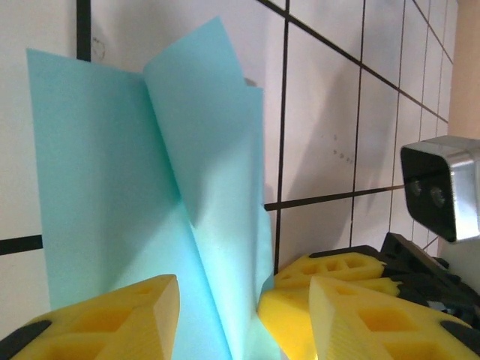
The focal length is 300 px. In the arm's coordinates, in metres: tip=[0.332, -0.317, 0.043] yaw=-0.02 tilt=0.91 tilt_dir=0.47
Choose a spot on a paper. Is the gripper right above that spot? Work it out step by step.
Paper: pixel (118, 226)
Spot straight below the gripper: (179, 264)
Gap right in the image ≈ -0.023 m
Gap up in the image ≈ 0.019 m
Image right, in the arm's axes = (cos(yaw), sin(yaw)) = (cos(-0.02), sin(-0.02)) = (1.000, -0.020)
Image up, in the arm's axes = (-sin(yaw), cos(yaw)) = (0.020, 1.000)
Move = gap right × image right + gap up × image up = -0.023 × (1.000, -0.020) + 0.019 × (0.020, 1.000) = (-0.023, 0.019) m
Goal = tip + move = (0.332, -0.317) + (-0.023, 0.019) = (0.309, -0.298) m
Distance to move = √((-0.023)² + 0.019²) = 0.030 m
Lined up (within 0.02 m)? 0.030 ≥ 0.02, so no
